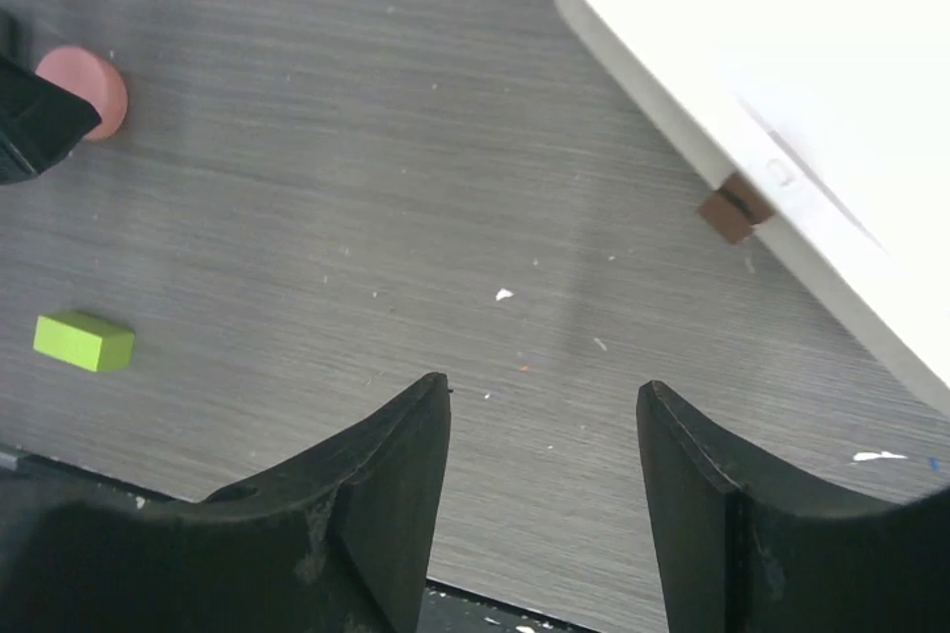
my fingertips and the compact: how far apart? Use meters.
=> Something like 0.399m.
